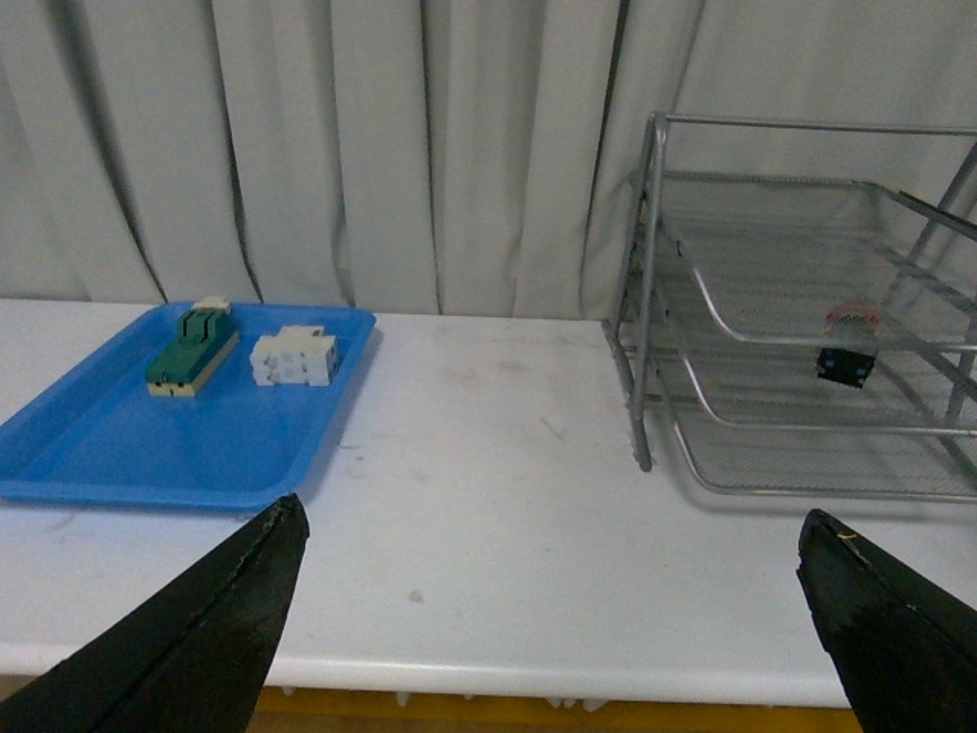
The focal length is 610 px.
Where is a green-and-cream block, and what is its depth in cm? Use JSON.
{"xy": [191, 350], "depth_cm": 61.4}
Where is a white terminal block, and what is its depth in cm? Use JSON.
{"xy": [295, 356], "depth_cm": 60.2}
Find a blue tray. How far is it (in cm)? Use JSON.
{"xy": [92, 445], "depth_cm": 52.6}
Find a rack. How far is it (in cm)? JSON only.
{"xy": [651, 307], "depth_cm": 51.9}
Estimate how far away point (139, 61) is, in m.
0.60
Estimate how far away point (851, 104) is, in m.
0.60
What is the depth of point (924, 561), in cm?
43.6
